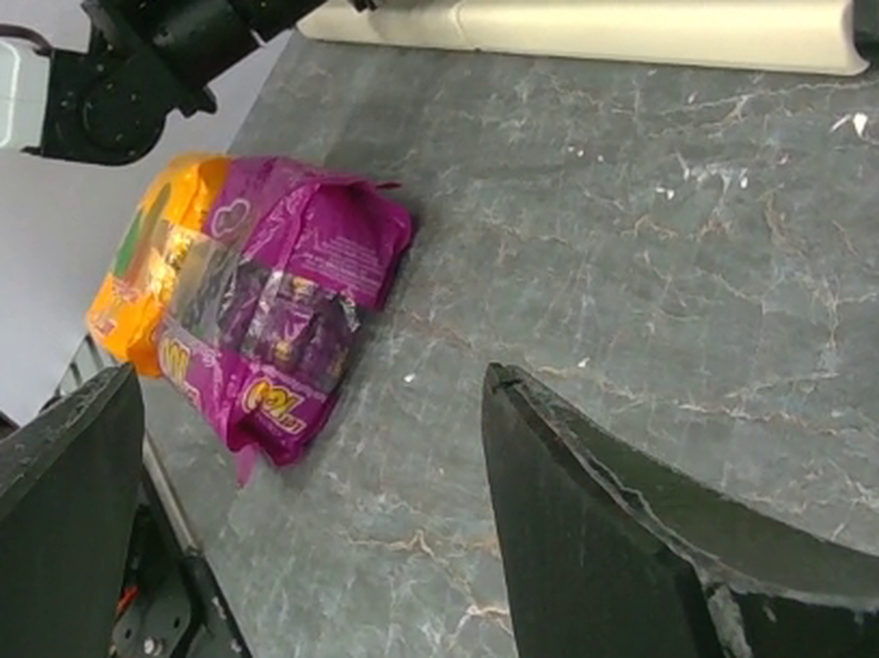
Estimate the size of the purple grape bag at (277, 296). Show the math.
Real size ~ 14.3 cm
Opposite edges: (218, 434), (332, 172)
Size in pixels = sqrt((332 - 218)**2 + (434 - 172)**2) = 286 px
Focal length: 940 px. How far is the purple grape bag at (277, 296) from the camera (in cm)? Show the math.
Distance from the camera = focal length * real size / size in pixels = 940 * 14.3 / 286 = 47.0 cm
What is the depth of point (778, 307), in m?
0.31
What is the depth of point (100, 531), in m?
0.12
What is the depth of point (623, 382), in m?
0.34
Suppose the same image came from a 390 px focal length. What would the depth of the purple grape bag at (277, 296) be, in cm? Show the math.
Distance from the camera = focal length * real size / size in pixels = 390 * 14.3 / 286 = 19.5 cm
